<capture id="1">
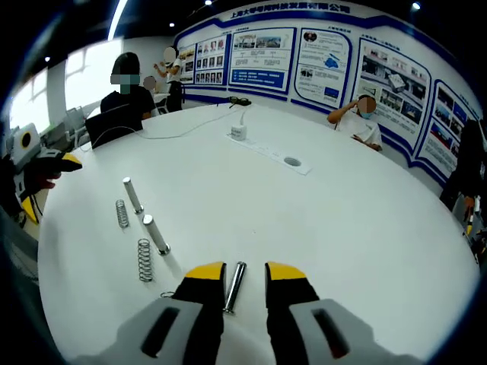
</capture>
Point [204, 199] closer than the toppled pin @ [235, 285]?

No

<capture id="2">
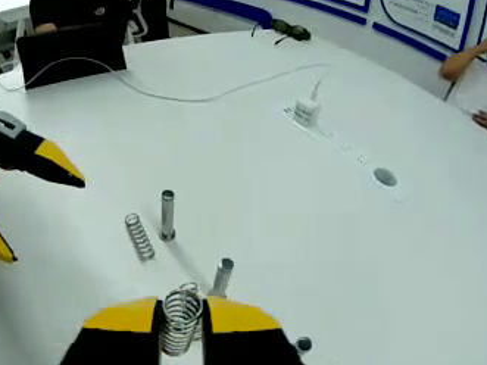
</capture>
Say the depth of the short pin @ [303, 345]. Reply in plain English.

It's 18.3 centimeters away.

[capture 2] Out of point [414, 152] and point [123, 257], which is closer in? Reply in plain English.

Looks like point [123, 257].

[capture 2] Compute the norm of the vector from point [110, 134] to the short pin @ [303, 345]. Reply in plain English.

It's about 37.6 centimeters.

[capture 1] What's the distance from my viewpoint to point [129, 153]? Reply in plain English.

34.3 centimeters or so.

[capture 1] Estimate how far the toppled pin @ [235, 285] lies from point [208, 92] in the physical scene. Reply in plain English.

It comes to 358.4 centimeters.

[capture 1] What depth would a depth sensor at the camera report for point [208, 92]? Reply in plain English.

Maybe 290.7 centimeters.

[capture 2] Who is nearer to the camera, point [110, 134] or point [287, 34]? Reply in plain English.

Point [110, 134] is closer.

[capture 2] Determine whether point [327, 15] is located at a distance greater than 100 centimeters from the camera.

Yes

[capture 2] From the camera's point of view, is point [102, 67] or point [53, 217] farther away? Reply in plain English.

Point [102, 67] sits farther back.

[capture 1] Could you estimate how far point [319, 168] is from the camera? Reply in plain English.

Looks like 35.6 centimeters.

